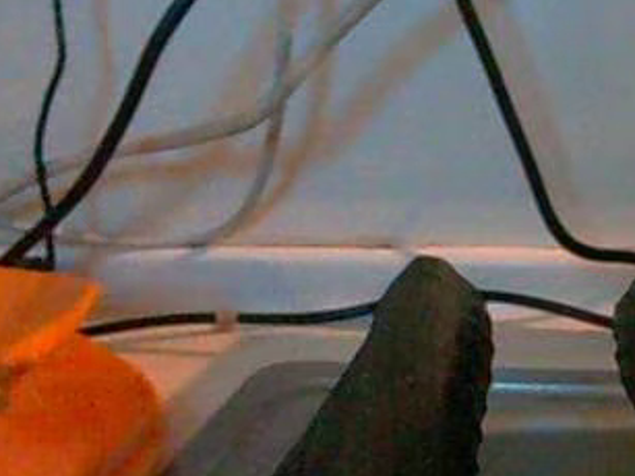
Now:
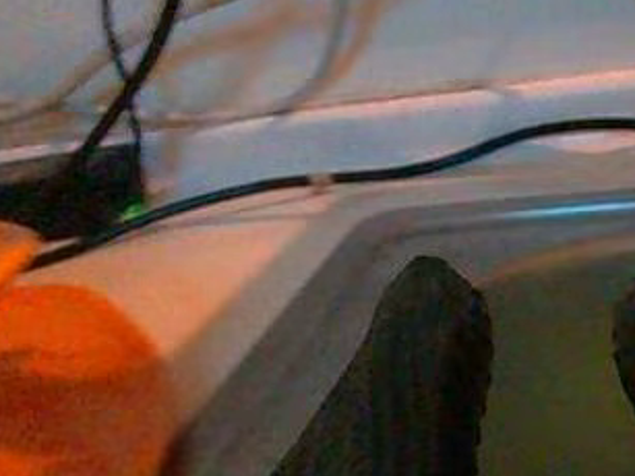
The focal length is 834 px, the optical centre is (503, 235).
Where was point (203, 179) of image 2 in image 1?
[111, 303]
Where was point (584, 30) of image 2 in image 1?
[487, 210]
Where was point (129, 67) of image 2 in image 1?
[54, 191]
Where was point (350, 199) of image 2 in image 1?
[253, 340]
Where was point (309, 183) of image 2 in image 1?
[215, 320]
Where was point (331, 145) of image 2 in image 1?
[243, 284]
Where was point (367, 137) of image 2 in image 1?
[276, 280]
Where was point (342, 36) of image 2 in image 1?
[264, 186]
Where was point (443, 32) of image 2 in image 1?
[359, 195]
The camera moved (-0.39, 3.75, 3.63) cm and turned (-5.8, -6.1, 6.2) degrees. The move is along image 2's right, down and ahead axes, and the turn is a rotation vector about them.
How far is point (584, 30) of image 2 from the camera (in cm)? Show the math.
In image 1: (487, 210)
Lens distortion: small
Without the rotation = (487, 210) rotated by (5.8, 6.1, -6.2) degrees = (569, 122)
Disparity in y = 122 − 30 = 92 px
Pixels from centre = 122 − 235 = -113 px
Depth = (focal length × move down − pixels from centre × move ahead) ÷ disparity = (834 × 3.75 − (-113) × 3.63) ÷ 92 = (3127.5 − (-410.19)) ÷ 92 = 3537.69 ÷ 92 = 38.5 cm
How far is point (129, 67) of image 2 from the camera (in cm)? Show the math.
In image 1: (54, 191)
Lens distortion: small
Without the rotation = (54, 191) rotated by (5.8, 6.1, -6.2) degrees = (153, 152)
Disparity in y = 152 − 67 = 85 px
Pixels from centre = 152 − 235 = -83 px
Depth = (focal length × move down − pixels from centre × move ahead) ÷ disparity = (834 × 3.75 − (-83) × 3.63) ÷ 85 = (3127.5 − (-301.29)) ÷ 85 = 3428.79 ÷ 85 = 40.3 cm
